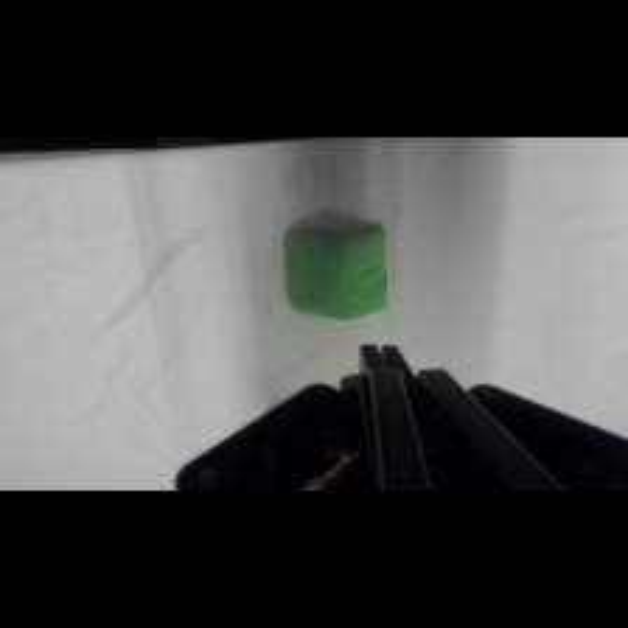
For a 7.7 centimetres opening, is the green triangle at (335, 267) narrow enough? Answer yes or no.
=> No.
